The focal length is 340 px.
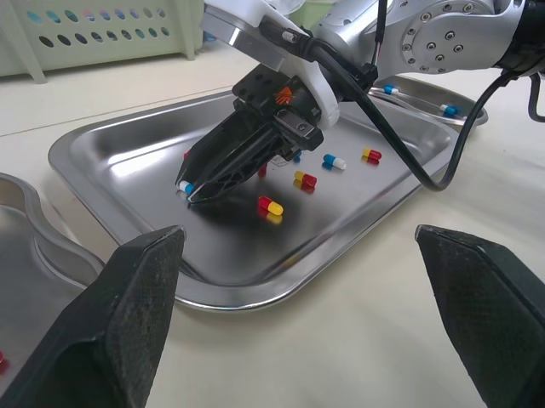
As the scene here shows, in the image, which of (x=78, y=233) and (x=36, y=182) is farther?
(x=36, y=182)

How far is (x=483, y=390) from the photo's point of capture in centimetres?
7.2

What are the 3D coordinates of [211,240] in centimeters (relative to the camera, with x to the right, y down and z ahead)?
(-3.8, 2.2, 20.2)

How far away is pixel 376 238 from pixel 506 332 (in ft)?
0.506

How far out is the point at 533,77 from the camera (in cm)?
25.8

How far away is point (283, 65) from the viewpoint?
0.645ft

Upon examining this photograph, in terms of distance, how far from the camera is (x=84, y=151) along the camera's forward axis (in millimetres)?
231

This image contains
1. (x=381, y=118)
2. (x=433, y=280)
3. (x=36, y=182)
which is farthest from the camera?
(x=36, y=182)

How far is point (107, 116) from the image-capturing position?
1.051 feet

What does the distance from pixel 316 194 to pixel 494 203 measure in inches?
5.62

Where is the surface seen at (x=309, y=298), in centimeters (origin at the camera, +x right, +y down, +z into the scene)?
(1.8, 5.0, 17.5)

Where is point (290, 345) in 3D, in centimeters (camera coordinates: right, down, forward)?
(0.7, 6.5, 15.3)

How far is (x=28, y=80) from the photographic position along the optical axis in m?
0.366

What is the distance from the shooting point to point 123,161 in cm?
25.6

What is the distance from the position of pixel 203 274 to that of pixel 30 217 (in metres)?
0.092

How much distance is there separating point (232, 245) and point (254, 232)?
0.058 ft

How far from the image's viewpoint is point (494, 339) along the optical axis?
0.225 ft

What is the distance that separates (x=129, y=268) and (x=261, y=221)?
153 millimetres

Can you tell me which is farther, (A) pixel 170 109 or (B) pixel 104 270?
(A) pixel 170 109

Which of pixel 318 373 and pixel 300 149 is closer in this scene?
pixel 318 373

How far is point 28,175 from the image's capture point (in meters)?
0.231

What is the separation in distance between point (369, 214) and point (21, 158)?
0.253m

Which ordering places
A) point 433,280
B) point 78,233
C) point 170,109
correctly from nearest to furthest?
point 433,280
point 78,233
point 170,109
